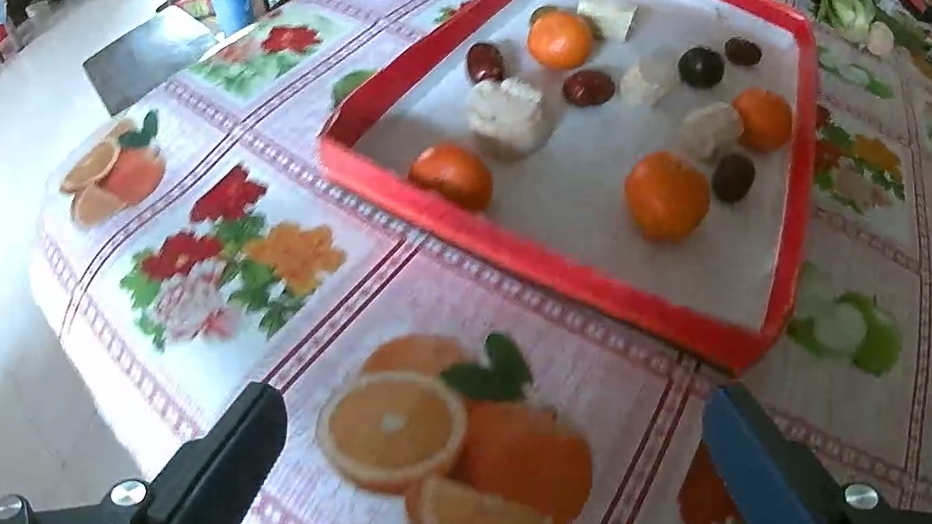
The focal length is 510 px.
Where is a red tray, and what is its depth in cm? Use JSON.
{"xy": [735, 347], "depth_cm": 15.5}
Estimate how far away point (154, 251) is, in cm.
19.4
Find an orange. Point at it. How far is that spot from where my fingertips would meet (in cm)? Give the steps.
Where the fingertips would meet: at (492, 371), depth ≈ 13.1 cm
Orange: at (666, 195), depth ≈ 18.9 cm
Ahead = object depth - fingertip depth = 18.9 - 13.1 = 5.8 cm
Right of the fingertips ≈ 6.8 cm
Down from the fingertips ≈ -5.2 cm
Distance = √(ahead² + right² + down²) = √(5.8² + 6.8² + (-5.2)²) = 10.3 cm
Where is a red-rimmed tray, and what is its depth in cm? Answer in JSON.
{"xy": [698, 291], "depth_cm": 19.5}
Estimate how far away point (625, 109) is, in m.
0.26
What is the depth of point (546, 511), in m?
0.14
